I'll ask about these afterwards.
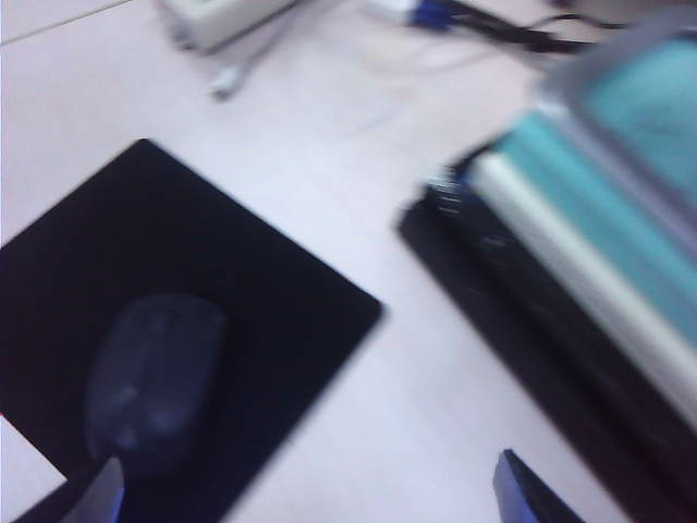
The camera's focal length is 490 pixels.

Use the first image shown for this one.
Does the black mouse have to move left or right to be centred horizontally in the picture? right
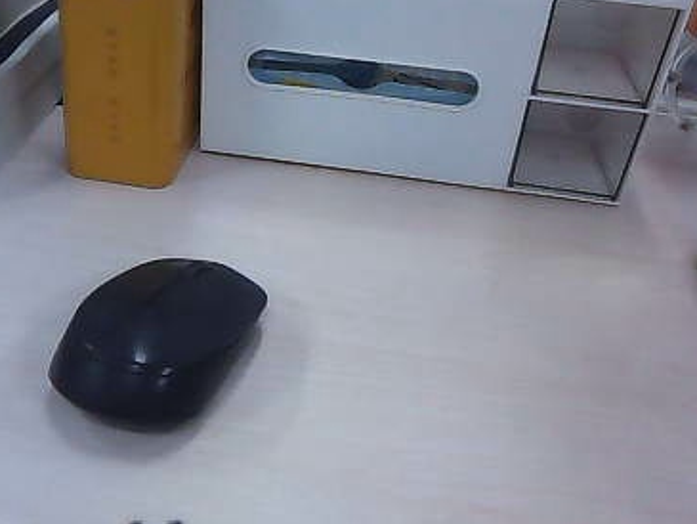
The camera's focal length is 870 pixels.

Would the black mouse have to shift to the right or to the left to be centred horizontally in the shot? right
